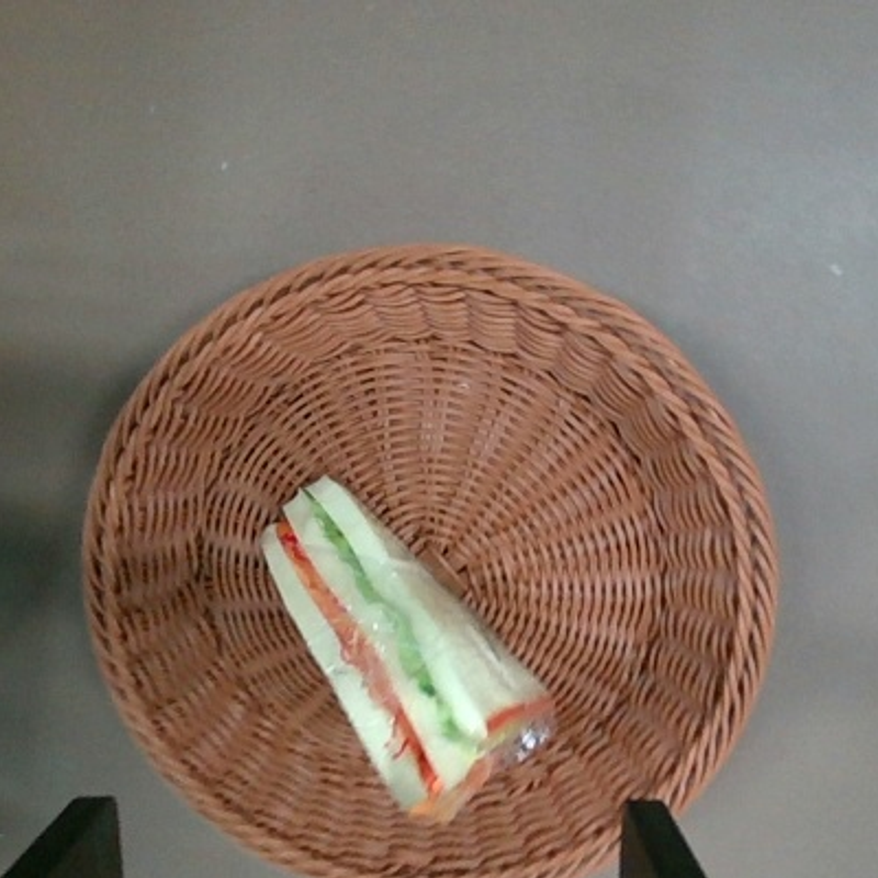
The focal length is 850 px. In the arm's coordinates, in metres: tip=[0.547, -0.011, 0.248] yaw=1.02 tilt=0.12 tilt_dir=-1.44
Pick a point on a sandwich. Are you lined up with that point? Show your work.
Sandwich: at (402, 659)
Going straight down, the gripper lands at: (458, 531)
Offset right in the image: about -0.015 m
Offset up in the image: about -0.031 m
Image right, in the arm's axes = (cos(yaw), sin(yaw)) = (cos(1.02), sin(1.02)) = (0.523, 0.852)
Image up, in the arm's axes = (-sin(yaw), cos(yaw)) = (-0.852, 0.523)
Move = offset right * image right + offset up * image up = -0.015 * (0.523, 0.852) + (-0.031) * (-0.852, 0.523) = (0.019, -0.029) m
Goal = tip + move = (0.547, -0.011) + (0.019, -0.029) = (0.566, -0.040) m
Length of the move = sqrt(0.019^2 + (-0.029)^2) = 0.035 m
Lined up (within 0.02 m)? 0.035 >= 0.02, so no
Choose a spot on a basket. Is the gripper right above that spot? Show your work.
Basket: at (653, 440)
Going straight down, the gripper lands at: (458, 531)
Offset right in the image: about 0.083 m
Offset up in the image: about 0.044 m
Image right, in the arm's axes = (cos(yaw), sin(yaw)) = (cos(1.02), sin(1.02)) = (0.523, 0.852)
Image up, in the arm's axes = (-sin(yaw), cos(yaw)) = (-0.852, 0.523)
Move = offset right * image right + offset up * image up = 0.083 * (0.523, 0.852) + 0.044 * (-0.852, 0.523) = (0.006, 0.094) m
Goal = tip + move = (0.547, -0.011) + (0.006, 0.094) = (0.553, 0.083) m
Length of the move = sqrt(0.006^2 + 0.094^2) = 0.094 m
Lined up (within 0.02 m)? 0.094 >= 0.02, so no
